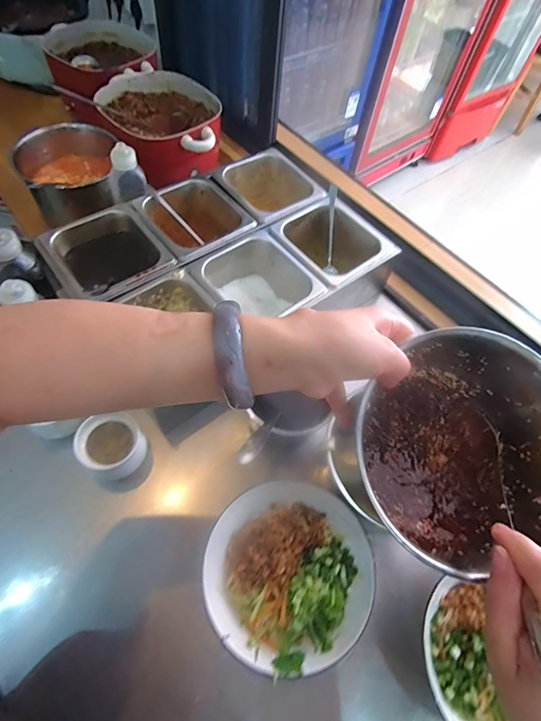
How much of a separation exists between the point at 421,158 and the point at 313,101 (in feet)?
3.707

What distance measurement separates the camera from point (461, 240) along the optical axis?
94.87 inches

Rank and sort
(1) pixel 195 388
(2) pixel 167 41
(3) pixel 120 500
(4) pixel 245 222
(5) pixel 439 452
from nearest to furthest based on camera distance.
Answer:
(1) pixel 195 388
(5) pixel 439 452
(3) pixel 120 500
(4) pixel 245 222
(2) pixel 167 41

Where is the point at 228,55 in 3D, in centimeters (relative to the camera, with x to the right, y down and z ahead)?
(-9.8, -72.0, 91.9)

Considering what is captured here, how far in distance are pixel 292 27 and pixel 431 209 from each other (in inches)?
56.76

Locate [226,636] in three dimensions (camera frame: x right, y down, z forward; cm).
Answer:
(-4.7, 29.7, 41.6)

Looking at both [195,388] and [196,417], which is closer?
[195,388]

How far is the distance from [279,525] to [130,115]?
2.843ft

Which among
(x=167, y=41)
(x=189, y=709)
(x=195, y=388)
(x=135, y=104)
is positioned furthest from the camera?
(x=167, y=41)

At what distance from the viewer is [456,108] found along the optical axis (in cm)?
223.7

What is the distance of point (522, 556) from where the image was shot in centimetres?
21.0

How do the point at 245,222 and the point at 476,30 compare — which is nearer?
the point at 245,222

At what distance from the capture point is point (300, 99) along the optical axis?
1.647 metres

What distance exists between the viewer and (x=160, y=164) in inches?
31.39

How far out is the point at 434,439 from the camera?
0.374 m

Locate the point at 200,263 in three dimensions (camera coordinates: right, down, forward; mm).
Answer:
(-114, -158, 636)

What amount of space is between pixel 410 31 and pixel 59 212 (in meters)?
1.792

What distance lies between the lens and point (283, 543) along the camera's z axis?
46.6cm

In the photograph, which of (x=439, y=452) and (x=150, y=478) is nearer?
(x=439, y=452)

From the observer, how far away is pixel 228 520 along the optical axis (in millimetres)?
478

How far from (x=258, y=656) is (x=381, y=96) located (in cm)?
209.2

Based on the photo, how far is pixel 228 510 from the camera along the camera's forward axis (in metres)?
0.479

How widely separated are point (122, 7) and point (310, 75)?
0.784m
